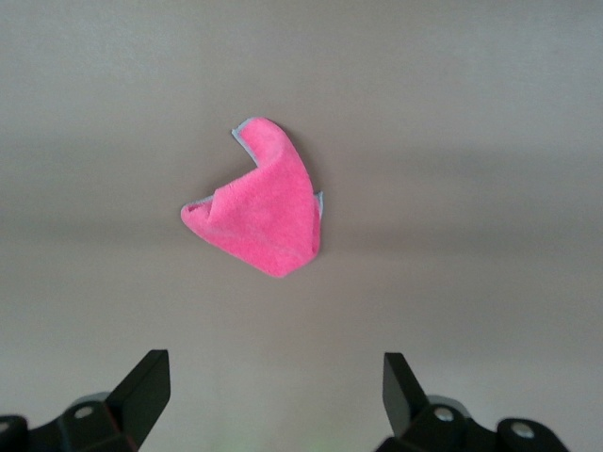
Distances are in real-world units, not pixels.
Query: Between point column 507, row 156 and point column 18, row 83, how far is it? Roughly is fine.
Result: 22 in
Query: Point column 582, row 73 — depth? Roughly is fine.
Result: 16 in
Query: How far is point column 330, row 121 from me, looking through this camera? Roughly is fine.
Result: 16 in
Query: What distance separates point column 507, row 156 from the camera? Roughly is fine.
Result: 17 in
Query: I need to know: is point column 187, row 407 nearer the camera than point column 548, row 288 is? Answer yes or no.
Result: No
